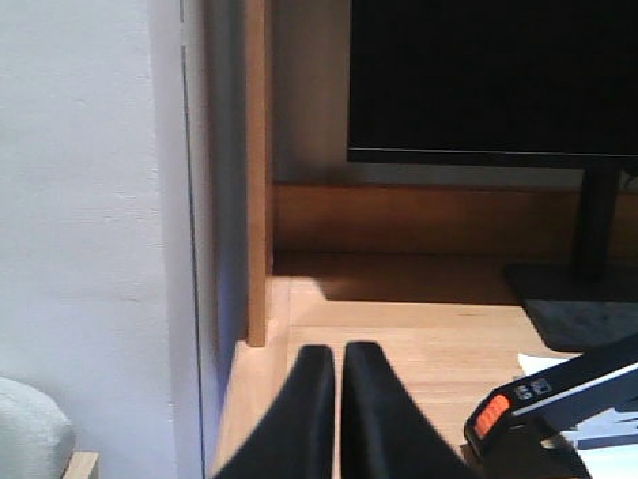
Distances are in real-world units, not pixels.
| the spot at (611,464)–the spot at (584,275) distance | 314 mm |
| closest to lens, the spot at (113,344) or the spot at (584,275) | the spot at (113,344) |
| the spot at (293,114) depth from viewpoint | 772 mm |
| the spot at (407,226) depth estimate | 783 mm |
